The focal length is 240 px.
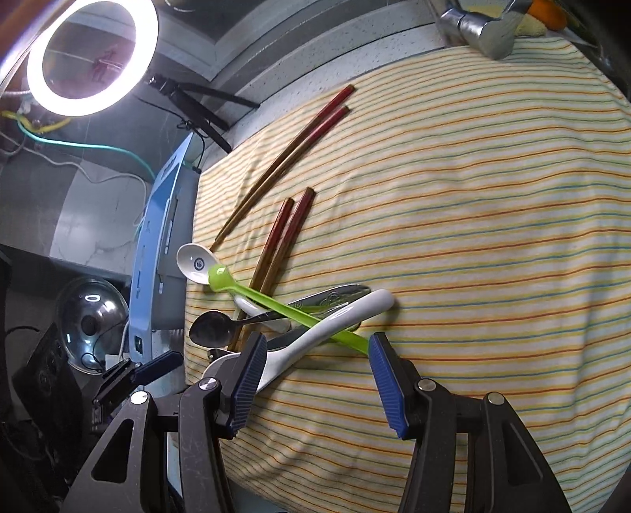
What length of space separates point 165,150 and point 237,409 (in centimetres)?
64.8

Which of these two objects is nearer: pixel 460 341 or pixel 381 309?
pixel 460 341

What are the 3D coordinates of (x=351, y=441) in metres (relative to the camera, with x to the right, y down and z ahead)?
(0.021, 0.102, 0.122)

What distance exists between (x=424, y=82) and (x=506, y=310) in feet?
0.588

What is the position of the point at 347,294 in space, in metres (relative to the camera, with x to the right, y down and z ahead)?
(0.018, 0.012, 0.146)

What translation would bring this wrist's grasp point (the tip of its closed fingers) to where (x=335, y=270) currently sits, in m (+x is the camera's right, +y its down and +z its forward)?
(0.011, -0.039, 0.030)

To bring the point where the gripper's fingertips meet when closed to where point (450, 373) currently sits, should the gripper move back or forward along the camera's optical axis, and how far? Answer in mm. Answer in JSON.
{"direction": "back", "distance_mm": 29}

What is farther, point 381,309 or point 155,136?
point 155,136

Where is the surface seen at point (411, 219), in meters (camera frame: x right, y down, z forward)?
(0.055, -0.032, 0.131)

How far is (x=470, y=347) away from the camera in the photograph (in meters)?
0.098

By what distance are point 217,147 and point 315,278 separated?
43.1 cm

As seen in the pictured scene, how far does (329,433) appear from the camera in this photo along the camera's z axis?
0.436 feet

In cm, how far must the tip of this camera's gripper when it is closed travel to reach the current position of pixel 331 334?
0.8

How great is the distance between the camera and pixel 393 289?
13.2cm

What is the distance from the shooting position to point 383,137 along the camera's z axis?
154 mm

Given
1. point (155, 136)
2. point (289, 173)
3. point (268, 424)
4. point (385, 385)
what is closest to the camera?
point (385, 385)

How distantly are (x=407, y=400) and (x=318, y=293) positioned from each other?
10.5 cm

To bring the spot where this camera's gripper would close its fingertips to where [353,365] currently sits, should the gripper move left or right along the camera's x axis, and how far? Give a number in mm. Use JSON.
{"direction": "right", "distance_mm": 21}

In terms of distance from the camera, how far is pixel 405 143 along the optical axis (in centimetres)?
14.2

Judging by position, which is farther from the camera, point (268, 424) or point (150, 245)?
point (150, 245)

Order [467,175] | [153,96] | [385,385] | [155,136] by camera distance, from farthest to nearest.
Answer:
1. [155,136]
2. [153,96]
3. [467,175]
4. [385,385]

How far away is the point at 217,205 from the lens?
0.283 meters

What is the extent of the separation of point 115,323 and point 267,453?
711 millimetres

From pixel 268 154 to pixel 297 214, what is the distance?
10.6cm

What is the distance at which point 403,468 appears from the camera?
99mm

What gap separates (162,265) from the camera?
0.279 meters

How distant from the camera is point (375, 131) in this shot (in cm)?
15.8
